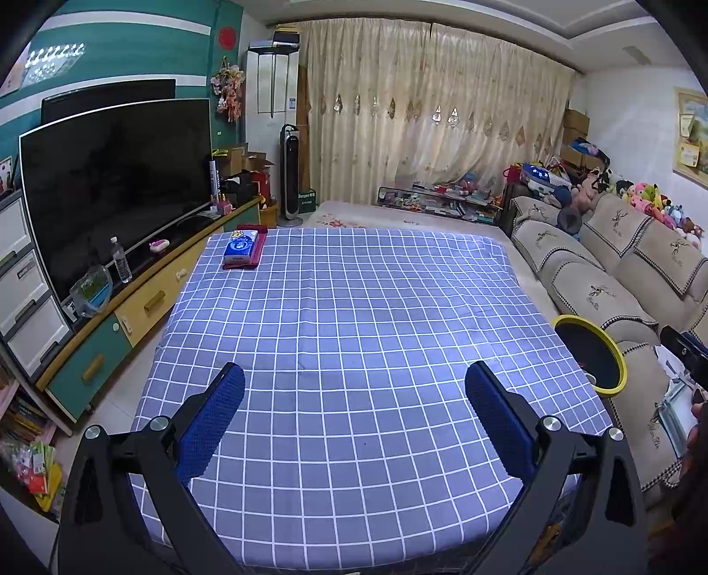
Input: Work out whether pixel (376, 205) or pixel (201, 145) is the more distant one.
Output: Pixel (376, 205).
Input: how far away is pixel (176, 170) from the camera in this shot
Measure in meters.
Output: Approx. 1.40 m.
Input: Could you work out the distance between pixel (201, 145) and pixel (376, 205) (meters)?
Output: Approx. 1.77 m.
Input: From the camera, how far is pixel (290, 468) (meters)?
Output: Approx. 0.20 m.
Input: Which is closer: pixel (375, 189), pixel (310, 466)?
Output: Pixel (310, 466).
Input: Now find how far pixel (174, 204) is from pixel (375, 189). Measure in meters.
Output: Approx. 2.07 m.
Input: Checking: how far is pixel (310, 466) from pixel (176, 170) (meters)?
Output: Approx. 1.90 m.
